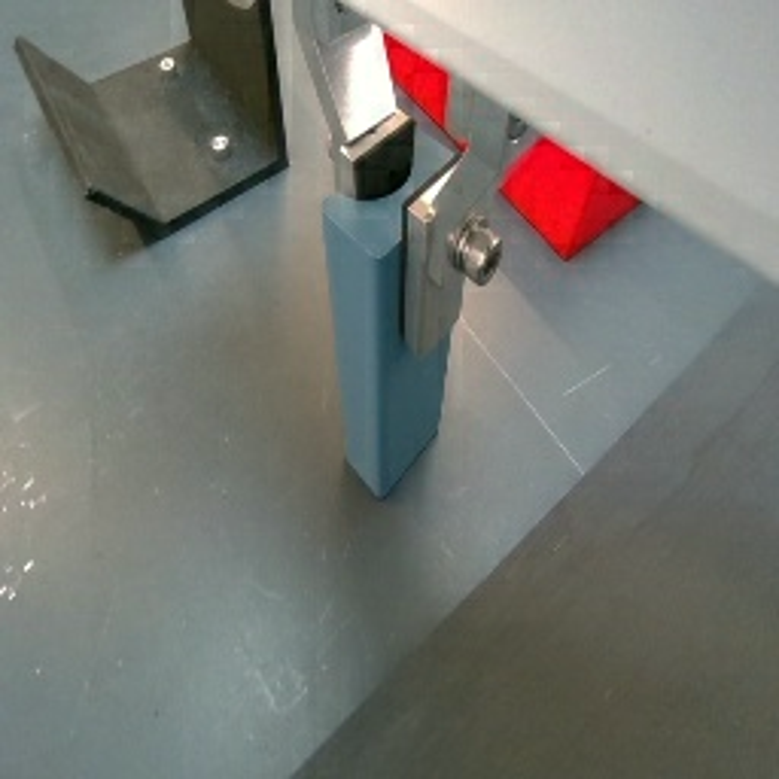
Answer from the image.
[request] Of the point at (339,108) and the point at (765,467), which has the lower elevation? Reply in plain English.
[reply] The one that's lower is the point at (765,467).
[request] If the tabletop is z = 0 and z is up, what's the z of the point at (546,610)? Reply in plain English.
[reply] Measured up from the tabletop, the point at (546,610) is at 30 mm.
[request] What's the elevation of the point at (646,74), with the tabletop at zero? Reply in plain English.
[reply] Measured up from the tabletop, the point at (646,74) is at 153 mm.
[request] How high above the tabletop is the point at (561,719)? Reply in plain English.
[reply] Relative to the tabletop, the height of the point at (561,719) is 50 mm.
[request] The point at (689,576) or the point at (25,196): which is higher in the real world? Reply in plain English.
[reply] Of the point at (689,576) and the point at (25,196), the point at (689,576) is higher.
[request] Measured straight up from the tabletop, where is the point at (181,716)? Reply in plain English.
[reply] The point at (181,716) is 0 mm above the tabletop.
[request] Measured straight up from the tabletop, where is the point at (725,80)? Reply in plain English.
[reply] Relative to the tabletop, the height of the point at (725,80) is 155 mm.
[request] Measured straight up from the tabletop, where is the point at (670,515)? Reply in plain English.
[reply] Relative to the tabletop, the height of the point at (670,515) is 40 mm.
